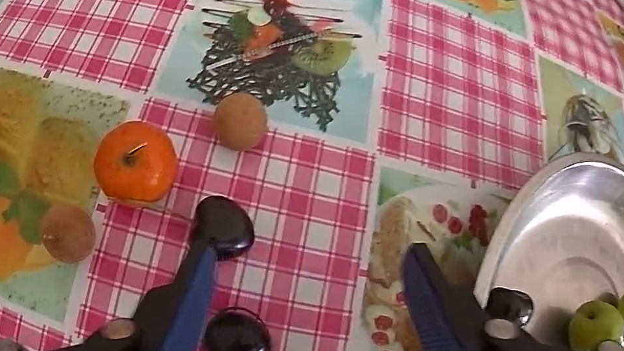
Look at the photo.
Question: If the dark fruit at (236, 341) is tapped gently on its right side as the camera sees it, so it shifts a bit, are the orange at (135, 163) and the dark fruit at (236, 341) closer together or further apart afterwards?
Answer: Closer together

Question: Which word wrongly describes where the dark fruit at (236, 341) is relative to the orange at (135, 163), left or right?
Answer: Left

Question: Turn the image a quarter turn counterclockwise. Which of the dark fruit at (236, 341) or the orange at (135, 163) would then be further left?
Answer: The orange

